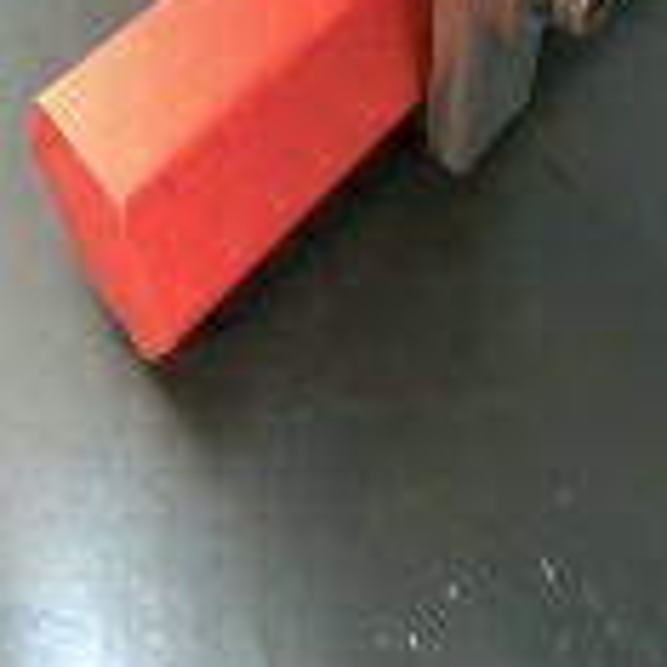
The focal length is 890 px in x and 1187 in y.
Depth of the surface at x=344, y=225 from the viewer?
5.7 inches
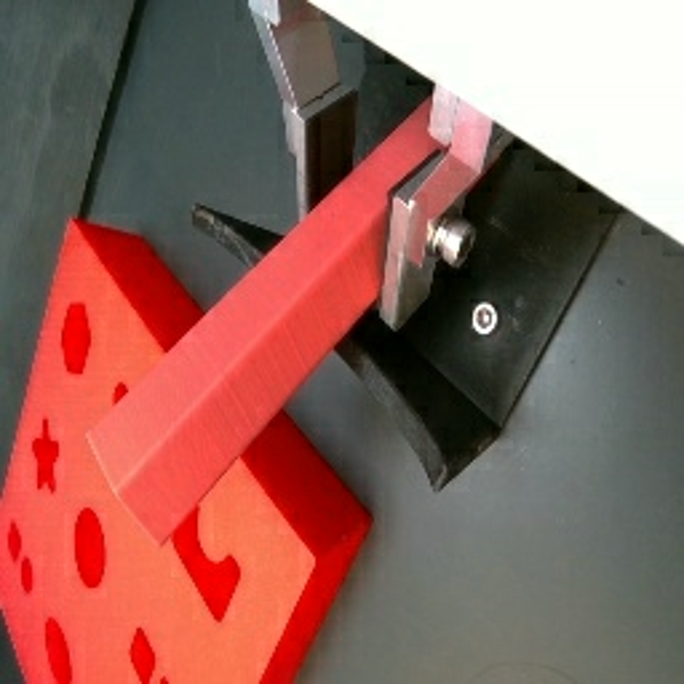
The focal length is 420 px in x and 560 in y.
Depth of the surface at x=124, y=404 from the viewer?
4.2 inches
